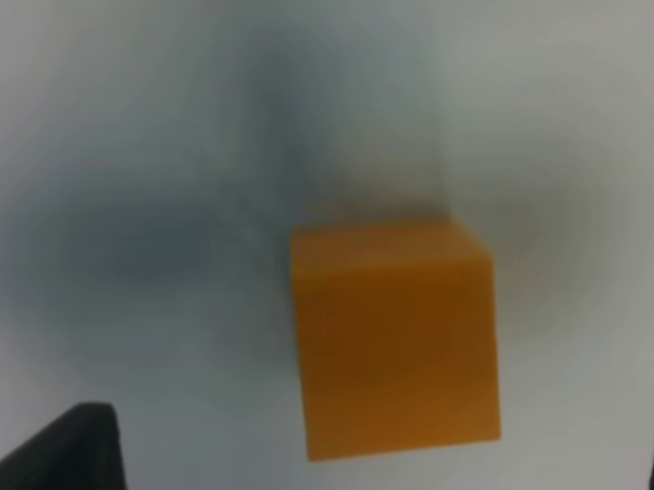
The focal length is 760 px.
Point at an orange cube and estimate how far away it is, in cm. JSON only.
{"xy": [393, 296], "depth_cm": 15.6}
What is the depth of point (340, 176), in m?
0.18
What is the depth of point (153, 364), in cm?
18.8
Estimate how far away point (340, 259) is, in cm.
16.2
